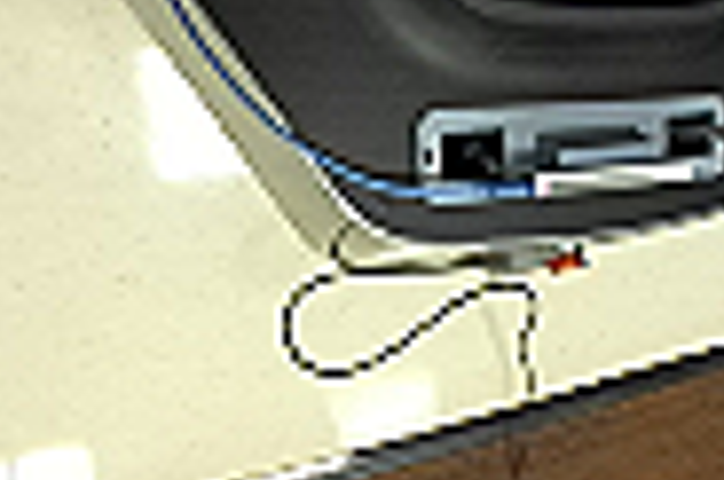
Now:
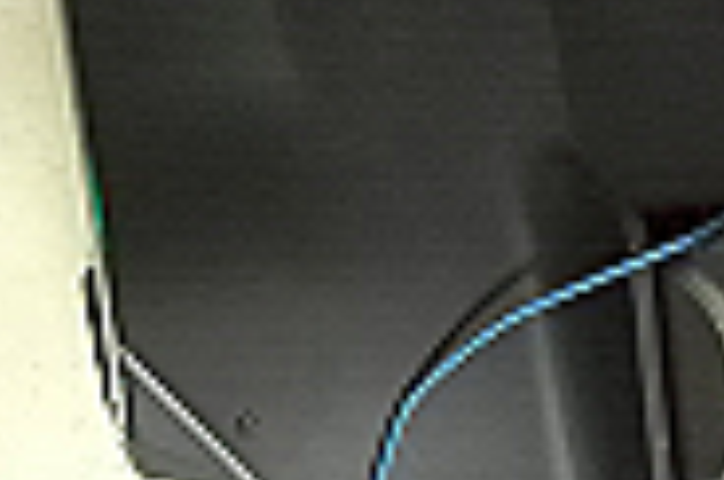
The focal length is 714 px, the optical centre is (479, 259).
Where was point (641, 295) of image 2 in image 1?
out of view
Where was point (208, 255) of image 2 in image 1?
out of view
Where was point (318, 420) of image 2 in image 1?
out of view
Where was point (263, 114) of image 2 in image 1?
out of view
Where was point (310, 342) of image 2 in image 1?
out of view
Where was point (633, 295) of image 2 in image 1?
out of view
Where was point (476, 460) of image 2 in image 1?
out of view
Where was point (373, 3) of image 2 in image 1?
out of view
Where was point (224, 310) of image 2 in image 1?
out of view
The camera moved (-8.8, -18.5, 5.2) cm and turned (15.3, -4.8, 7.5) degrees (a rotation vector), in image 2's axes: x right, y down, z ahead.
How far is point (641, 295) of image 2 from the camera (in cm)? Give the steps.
Match in image 1: out of view, so can't triangulate
Estimated depth ~ 32.0 cm
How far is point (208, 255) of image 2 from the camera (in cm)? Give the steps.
Match in image 1: out of view, so can't triangulate
Estimated depth ~ 31.1 cm
